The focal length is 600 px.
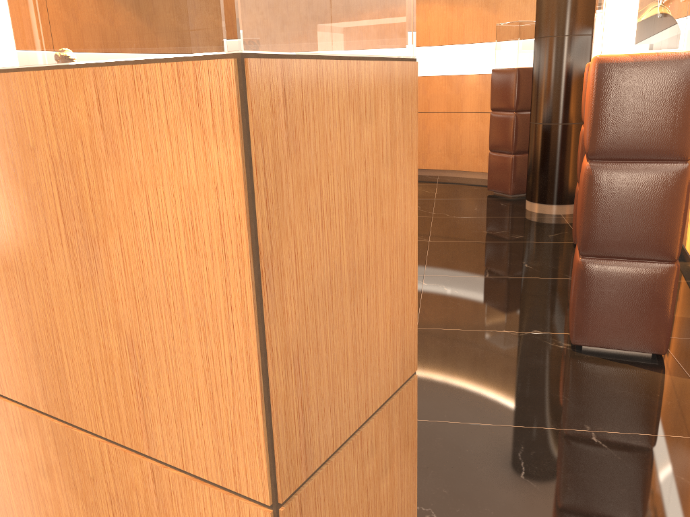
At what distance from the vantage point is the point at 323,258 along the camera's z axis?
28.8 inches

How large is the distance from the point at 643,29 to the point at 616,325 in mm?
1420

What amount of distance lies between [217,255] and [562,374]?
266 cm

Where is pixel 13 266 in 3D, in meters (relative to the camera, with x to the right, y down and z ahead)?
(-0.48, 0.01, 0.87)

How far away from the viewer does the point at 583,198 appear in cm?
296

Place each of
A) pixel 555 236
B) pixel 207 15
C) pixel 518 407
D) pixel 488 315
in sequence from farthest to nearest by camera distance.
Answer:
pixel 555 236, pixel 488 315, pixel 518 407, pixel 207 15

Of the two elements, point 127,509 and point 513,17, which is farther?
point 513,17

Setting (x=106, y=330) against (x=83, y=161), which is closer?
(x=83, y=161)

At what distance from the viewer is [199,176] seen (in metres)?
0.63

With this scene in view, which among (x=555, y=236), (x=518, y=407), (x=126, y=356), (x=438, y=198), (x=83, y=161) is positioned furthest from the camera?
(x=438, y=198)

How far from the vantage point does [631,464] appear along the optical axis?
225cm

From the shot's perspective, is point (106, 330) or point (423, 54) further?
point (423, 54)

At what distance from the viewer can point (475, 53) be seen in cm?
818

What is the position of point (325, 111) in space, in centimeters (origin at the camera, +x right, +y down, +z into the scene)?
(-2, -17, 69)

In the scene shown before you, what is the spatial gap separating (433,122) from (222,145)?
850 cm

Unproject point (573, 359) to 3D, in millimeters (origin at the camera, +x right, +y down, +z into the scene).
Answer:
(1179, 524, 3089)

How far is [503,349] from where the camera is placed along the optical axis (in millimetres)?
3238

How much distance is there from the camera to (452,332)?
3.46 meters

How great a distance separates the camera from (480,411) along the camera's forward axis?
8.66 ft

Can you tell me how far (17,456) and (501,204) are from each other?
6.35m

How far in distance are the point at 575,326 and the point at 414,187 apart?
8.23ft

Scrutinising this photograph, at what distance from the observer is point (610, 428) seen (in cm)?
248

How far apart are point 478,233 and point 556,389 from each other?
2975mm
